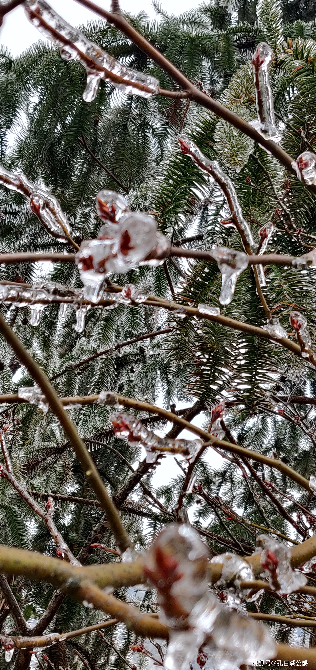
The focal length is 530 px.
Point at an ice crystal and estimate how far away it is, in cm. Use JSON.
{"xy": [264, 94], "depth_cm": 26.6}
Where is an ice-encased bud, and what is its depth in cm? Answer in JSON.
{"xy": [178, 571], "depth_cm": 14.6}
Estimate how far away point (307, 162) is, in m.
0.29
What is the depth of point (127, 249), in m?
0.22
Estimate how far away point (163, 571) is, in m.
0.15
